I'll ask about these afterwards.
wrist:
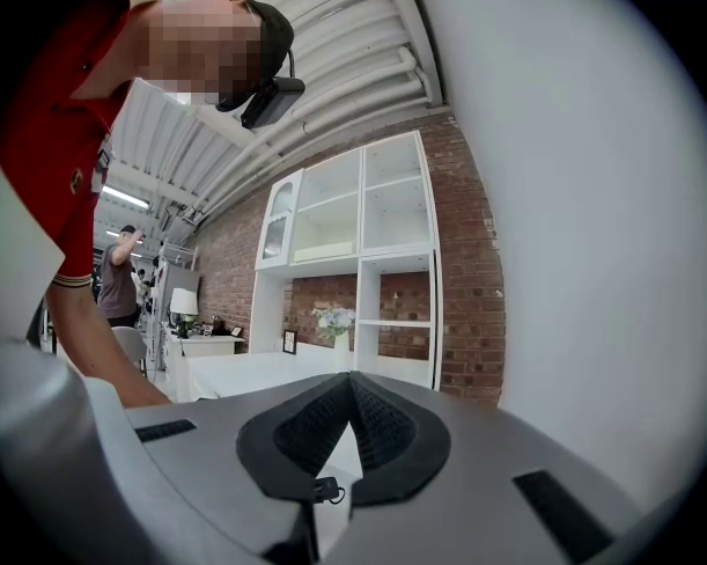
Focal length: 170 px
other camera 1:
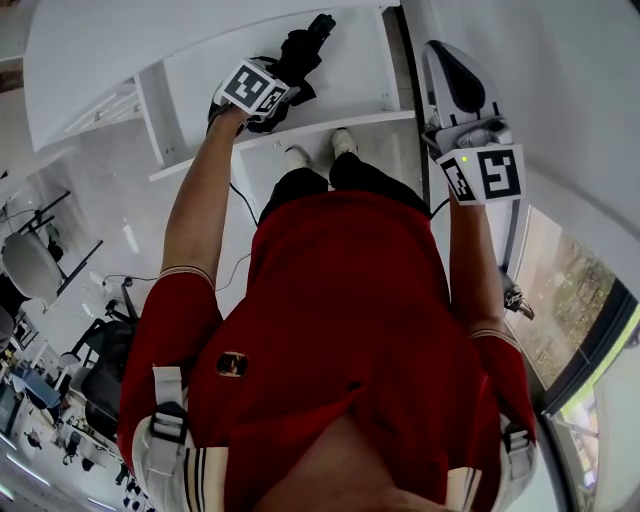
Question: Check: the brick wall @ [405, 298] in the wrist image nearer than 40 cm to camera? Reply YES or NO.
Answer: NO

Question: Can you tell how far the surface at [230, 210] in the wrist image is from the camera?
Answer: 228.5 cm

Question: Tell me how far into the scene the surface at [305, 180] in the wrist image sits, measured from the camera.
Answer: 102.3 cm

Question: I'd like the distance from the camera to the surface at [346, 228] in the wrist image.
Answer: 104.3 cm

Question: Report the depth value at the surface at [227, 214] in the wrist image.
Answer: 228.6 cm

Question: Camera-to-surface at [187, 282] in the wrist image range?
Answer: 206.8 cm

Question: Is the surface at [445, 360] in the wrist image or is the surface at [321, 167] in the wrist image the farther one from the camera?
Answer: the surface at [321, 167] in the wrist image

